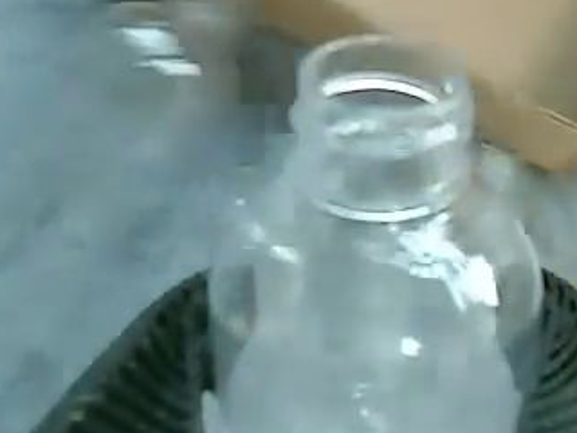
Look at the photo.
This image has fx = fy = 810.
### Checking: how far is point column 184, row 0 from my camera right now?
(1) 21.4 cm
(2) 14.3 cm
1

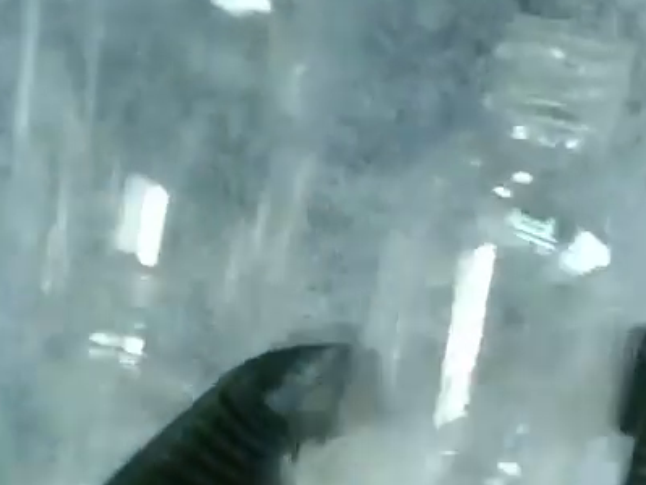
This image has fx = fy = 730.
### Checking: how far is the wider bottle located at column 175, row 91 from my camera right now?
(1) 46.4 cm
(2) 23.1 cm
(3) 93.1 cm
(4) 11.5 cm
4

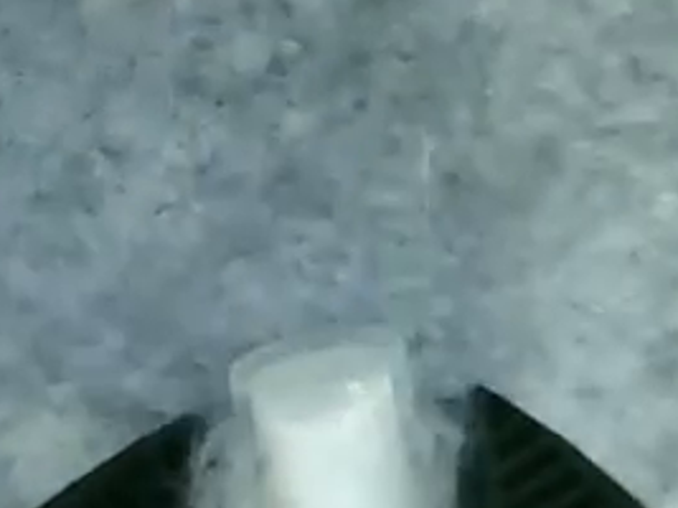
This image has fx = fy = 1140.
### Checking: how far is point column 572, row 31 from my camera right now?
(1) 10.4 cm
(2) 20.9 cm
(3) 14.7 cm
1

